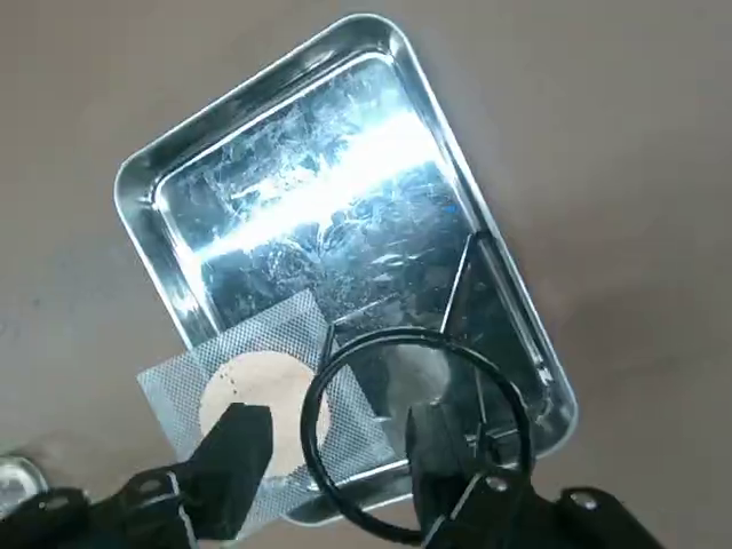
Which of these two is further from the camera: the spot at [108, 192], the spot at [519, 228]?
the spot at [108, 192]
Estimate how far from the lens the spot at [658, 160] is.
about 229 millimetres
Which is further into the scene, the shiny metal tray at [264, 113] or the spot at [88, 219]?
the spot at [88, 219]
How much distance lies between the spot at [88, 219] and the shiny metal tray at [264, 113], point to point?
about 152 millimetres
camera to the spot at [707, 214] distance pls
about 228 millimetres
How far is the spot at [658, 160] to the spot at [365, 46]?
about 167 millimetres
